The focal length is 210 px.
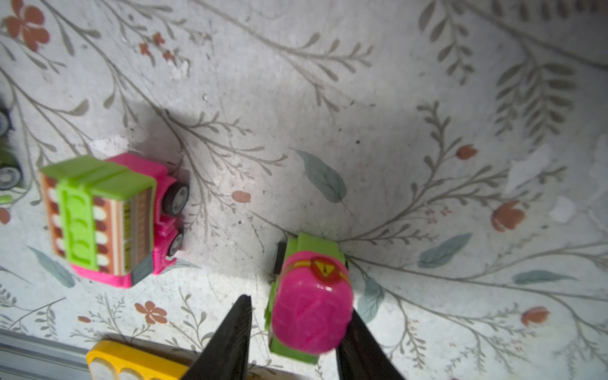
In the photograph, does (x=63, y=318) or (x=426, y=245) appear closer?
(x=426, y=245)

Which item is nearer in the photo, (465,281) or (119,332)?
(465,281)

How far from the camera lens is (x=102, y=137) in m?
0.09

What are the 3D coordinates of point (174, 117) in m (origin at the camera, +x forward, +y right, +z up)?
(0.081, -0.045, 0.024)

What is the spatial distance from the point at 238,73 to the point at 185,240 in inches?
2.96

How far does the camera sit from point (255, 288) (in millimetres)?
110

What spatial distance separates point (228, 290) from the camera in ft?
0.37

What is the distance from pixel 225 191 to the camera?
0.298 ft

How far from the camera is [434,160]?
0.08 m

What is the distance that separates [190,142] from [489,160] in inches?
4.41

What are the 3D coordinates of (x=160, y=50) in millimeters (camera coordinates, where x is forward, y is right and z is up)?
(73, -46, 44)

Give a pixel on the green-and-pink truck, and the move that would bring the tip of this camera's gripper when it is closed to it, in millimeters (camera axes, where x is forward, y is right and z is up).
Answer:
(310, 286), offset (-27, 6, 21)

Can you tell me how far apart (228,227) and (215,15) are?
0.07 metres

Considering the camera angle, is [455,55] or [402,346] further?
[402,346]

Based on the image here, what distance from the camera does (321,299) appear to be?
6.7 centimetres

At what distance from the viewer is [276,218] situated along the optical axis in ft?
0.31

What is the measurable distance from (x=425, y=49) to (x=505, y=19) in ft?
0.07

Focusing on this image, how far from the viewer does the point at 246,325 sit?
0.282ft
